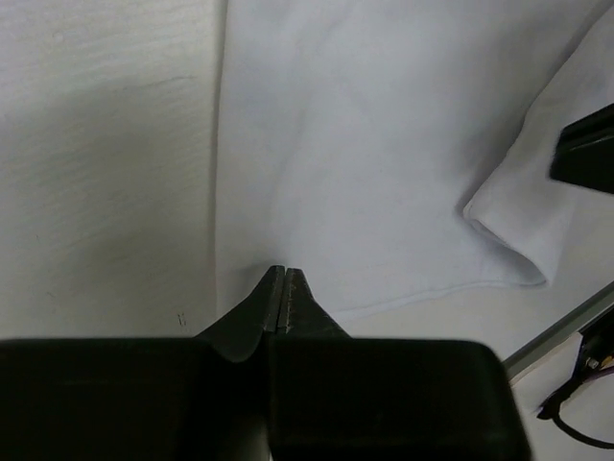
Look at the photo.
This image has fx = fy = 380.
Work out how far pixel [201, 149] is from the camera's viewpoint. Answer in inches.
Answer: Roughly 5.1 in from the viewpoint.
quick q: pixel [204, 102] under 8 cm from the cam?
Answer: No
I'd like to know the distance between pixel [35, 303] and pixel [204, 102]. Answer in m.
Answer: I get 0.088 m.
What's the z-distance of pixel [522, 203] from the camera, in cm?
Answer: I'd estimate 20.6 cm.
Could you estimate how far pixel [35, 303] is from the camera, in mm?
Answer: Roughly 125 mm from the viewpoint.
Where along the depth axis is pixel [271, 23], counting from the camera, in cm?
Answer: Approximately 12.3 cm.
